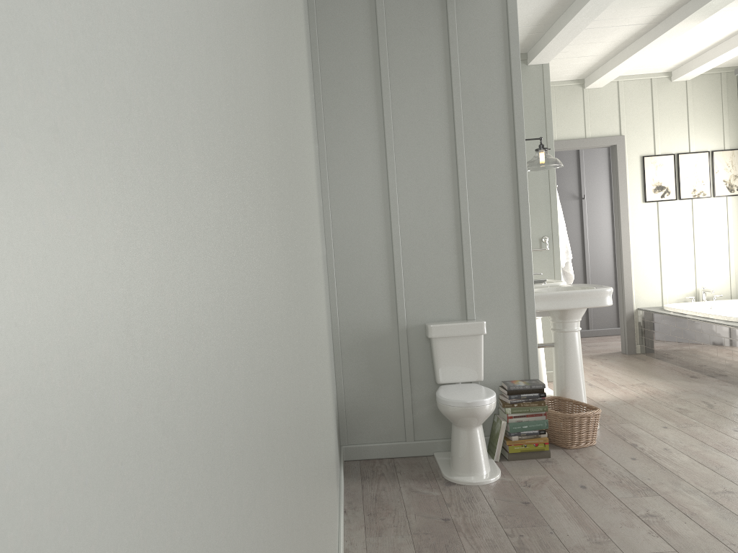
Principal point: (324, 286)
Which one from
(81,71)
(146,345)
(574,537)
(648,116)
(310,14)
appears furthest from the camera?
(648,116)

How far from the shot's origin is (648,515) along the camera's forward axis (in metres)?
2.74

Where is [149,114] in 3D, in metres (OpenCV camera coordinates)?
(-0.10, -0.10, 0.37)

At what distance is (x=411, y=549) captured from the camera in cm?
259

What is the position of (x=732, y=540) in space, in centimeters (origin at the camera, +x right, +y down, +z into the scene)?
(158, 98, 246)

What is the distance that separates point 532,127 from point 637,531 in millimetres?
3660

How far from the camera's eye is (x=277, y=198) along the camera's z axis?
3.61ft

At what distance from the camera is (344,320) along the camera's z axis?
372 cm

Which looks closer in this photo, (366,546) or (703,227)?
(366,546)

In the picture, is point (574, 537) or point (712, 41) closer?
point (574, 537)

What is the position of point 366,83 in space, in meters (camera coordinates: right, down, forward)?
(0.24, -1.16, 3.65)

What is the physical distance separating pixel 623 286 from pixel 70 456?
690cm

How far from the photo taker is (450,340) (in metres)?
3.59

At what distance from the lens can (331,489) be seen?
7.35ft

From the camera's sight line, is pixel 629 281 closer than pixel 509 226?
No

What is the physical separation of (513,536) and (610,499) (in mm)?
617

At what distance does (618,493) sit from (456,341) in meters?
1.10

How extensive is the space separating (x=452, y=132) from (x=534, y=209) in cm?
205

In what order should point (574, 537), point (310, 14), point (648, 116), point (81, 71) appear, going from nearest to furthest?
point (81, 71) < point (574, 537) < point (310, 14) < point (648, 116)

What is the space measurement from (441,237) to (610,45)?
290cm

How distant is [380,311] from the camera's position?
12.2 feet

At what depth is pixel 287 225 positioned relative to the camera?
1263mm

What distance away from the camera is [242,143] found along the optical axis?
0.73 metres
